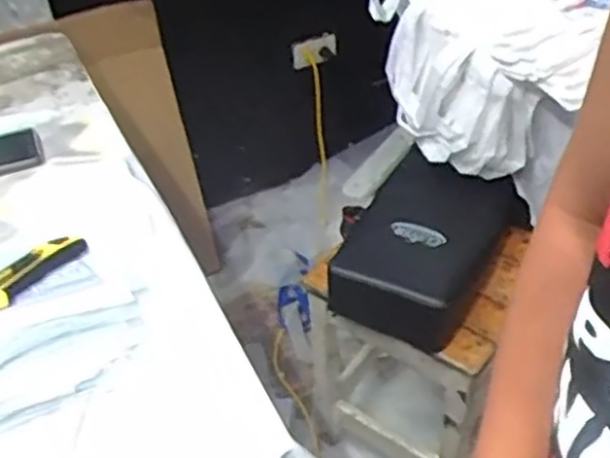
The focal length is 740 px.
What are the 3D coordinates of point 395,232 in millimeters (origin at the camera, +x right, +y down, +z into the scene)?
(139, 6, 1130)

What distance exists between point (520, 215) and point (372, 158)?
0.884m

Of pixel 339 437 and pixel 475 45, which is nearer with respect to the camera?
pixel 475 45

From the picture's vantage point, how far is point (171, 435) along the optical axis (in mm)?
646

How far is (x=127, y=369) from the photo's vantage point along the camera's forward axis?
683mm

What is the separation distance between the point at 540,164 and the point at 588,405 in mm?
842

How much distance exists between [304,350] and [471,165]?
676 mm

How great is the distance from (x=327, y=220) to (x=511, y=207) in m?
0.814

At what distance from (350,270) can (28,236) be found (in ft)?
1.446

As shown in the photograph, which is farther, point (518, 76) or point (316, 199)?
point (316, 199)

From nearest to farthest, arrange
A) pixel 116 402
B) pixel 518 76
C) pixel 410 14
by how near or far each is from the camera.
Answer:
1. pixel 116 402
2. pixel 518 76
3. pixel 410 14

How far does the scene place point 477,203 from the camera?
3.795ft

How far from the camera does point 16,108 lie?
1.037 metres

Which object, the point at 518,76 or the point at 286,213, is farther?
the point at 286,213

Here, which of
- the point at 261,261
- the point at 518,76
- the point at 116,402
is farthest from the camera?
the point at 261,261

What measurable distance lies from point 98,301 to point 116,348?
0.178ft

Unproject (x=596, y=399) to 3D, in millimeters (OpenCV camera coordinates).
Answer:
(113, 66, 284)

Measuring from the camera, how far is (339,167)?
204.5 centimetres

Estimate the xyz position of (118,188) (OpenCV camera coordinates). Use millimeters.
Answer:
(-219, -48, 888)

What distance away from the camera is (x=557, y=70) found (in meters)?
0.945

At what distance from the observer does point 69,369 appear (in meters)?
0.663

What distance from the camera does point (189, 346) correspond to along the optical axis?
0.713m

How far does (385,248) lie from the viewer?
1105 millimetres
